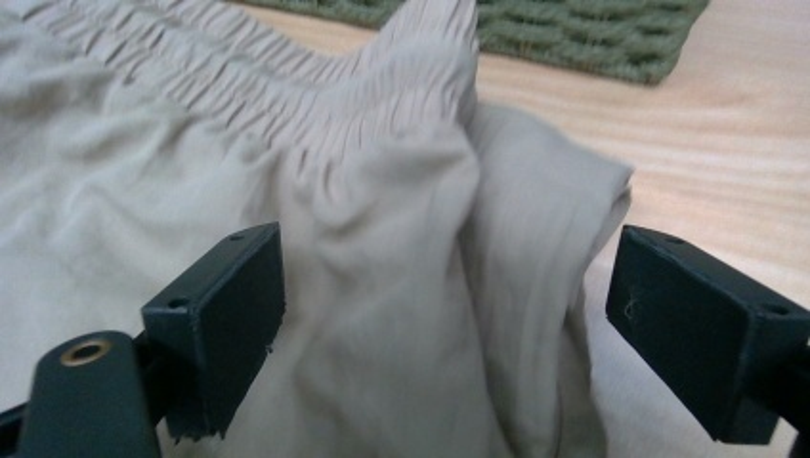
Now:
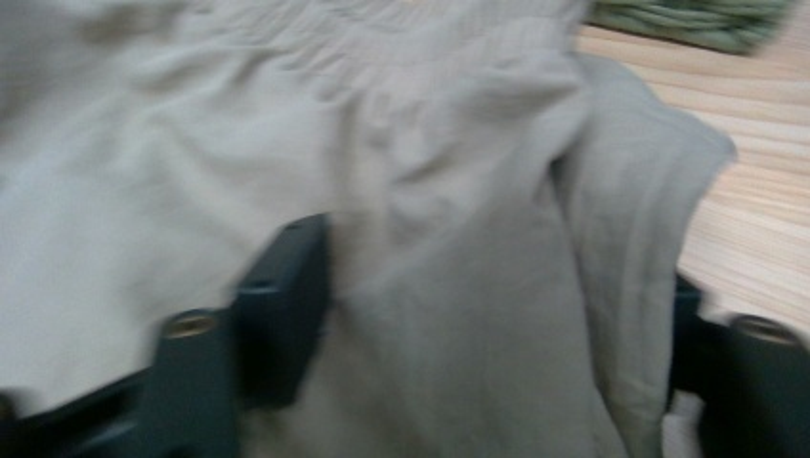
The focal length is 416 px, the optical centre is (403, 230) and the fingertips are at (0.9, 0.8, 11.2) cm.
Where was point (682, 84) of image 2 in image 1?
[597, 112]
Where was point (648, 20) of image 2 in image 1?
[563, 54]
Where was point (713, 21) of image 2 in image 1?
[620, 57]
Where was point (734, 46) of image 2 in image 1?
[641, 78]
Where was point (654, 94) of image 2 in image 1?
[563, 138]
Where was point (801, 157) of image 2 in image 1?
[699, 180]
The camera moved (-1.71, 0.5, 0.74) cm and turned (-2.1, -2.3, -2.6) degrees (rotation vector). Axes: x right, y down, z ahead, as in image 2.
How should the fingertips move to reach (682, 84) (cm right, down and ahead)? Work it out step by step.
In image 1: (597, 112)
Lens distortion: small
Without the rotation = (597, 112) rotated by (2.1, 2.3, 2.6) degrees = (626, 102)
Disparity in x = 626 - 682 = -56 px
Pixels from centre = 626 - 403 = 223 px
Depth = (focal length * move right - pixels from centre * move ahead) / disparity = (416 * (-1.71) - 223 * 0.74) / (-56) = (-711.36 - 165.02) / (-56) = -876.38 / (-56) = 15.6 cm
Right of the camera = (x - centre x) * depth / focal length = (682 - 403) * 15.6 / 416 = 10.5 cm
Down from the camera = (y - centre y) * depth / focal length = (84 - 230) * 15.6 / 416 = -5.5 cm
Offset = (right, down, depth) - fingertips = (10.5, -5.5, 15.6) - (0.9, 0.8, 11.2) = (9.6, -6.3, 4.4) cm
Between the fingers? no
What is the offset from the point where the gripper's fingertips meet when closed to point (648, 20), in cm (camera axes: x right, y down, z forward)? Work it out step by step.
In image 1: (563, 54)
Lens distortion: small
Without the rotation = (563, 54) rotated by (2.1, 2.3, 2.6) degrees = (594, 41)
Disparity in x = 594 - 648 = -54 px
Pixels from centre = 594 - 403 = 191 px
Depth = (focal length * move right - pixels from centre * move ahead) / disparity = (416 * (-1.71) - 191 * 0.74) / (-54) = (-711.36 - 141.34) / (-54) = -852.7 / (-54) = 15.8 cm
Right of the camera ~ 9.4 cm
Down from the camera ~ -8.1 cm
Offset = (right, down, depth) - fingertips = (9.4, -8.1, 15.8) - (0.9, 0.8, 11.2) = (8.5, -8.9, 4.6) cm
Between the fingers? no
